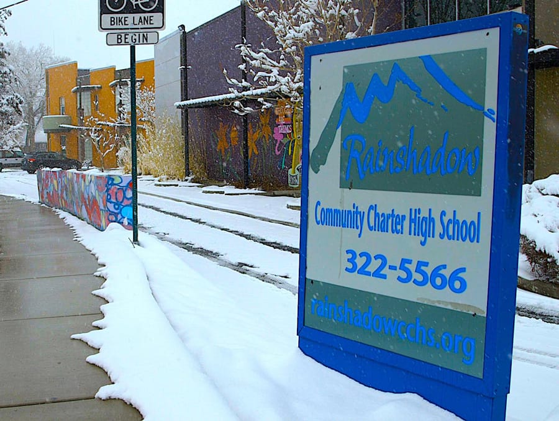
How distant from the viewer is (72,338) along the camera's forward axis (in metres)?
4.72

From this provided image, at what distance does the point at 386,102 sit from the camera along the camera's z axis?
339cm

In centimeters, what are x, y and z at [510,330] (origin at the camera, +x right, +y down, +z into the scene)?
(105, 55, 290)

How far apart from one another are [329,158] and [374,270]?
0.73m

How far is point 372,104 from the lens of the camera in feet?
11.4

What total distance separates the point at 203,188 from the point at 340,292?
20974mm

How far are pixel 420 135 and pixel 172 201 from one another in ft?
54.1

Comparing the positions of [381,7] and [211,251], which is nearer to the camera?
[211,251]

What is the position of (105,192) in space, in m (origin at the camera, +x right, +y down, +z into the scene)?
(-2.82, -0.29, 10.34)

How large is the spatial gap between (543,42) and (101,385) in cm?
1310

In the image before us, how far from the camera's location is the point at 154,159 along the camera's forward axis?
30344 millimetres

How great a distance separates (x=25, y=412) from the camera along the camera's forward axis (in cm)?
346

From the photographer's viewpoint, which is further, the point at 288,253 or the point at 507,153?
the point at 288,253

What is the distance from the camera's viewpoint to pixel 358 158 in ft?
11.7

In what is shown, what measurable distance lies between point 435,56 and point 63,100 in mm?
59379

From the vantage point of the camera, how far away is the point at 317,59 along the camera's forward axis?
382cm

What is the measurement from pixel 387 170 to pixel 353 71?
24.6 inches

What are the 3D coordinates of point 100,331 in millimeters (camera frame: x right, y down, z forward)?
(-1346, 912, 4777)

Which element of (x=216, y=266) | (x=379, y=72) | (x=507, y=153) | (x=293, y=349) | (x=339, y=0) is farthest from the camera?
(x=339, y=0)

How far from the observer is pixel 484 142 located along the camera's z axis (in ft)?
9.75

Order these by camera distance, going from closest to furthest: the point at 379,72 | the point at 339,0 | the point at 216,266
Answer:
the point at 379,72 → the point at 216,266 → the point at 339,0

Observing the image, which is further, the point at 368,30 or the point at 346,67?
the point at 368,30

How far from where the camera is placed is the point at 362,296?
3.51 meters
